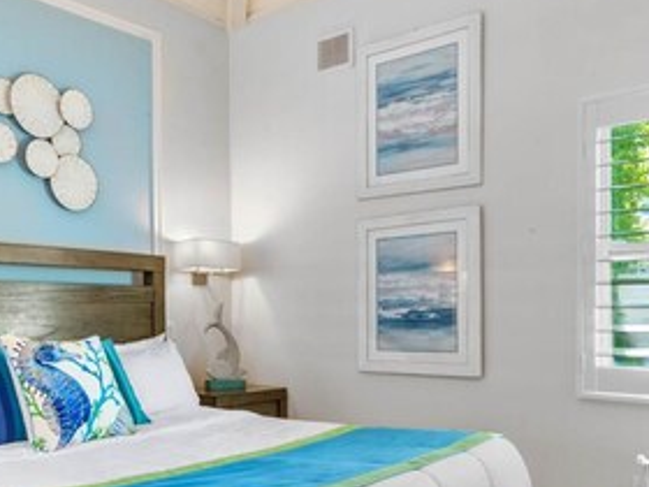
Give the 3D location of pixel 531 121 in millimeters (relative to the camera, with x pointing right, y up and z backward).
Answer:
(918, 540, -3654)

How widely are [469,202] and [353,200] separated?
2.15ft

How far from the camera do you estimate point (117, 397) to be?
8.90ft

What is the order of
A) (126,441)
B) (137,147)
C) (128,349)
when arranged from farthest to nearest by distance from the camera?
1. (137,147)
2. (128,349)
3. (126,441)

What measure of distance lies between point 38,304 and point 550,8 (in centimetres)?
270

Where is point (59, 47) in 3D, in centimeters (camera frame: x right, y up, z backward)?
(-135, 99, -371)

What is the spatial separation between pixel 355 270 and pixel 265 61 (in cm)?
146

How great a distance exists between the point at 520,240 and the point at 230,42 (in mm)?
2273

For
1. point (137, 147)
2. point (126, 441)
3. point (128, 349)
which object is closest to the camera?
point (126, 441)

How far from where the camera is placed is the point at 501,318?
3.65m

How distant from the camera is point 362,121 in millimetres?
4139

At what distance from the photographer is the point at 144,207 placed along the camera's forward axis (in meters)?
4.10

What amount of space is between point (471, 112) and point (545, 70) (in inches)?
14.3

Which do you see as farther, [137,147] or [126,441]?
[137,147]

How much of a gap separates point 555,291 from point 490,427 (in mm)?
706

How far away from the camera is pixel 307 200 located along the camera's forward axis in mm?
4343

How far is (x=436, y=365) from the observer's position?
3798mm

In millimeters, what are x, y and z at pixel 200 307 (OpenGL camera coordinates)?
(-753, -386, -4392)

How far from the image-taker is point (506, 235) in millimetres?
3671

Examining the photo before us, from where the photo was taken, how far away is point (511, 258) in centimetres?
365

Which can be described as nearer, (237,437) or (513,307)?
(237,437)

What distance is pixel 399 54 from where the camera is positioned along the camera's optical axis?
4.06 m

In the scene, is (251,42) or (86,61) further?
(251,42)
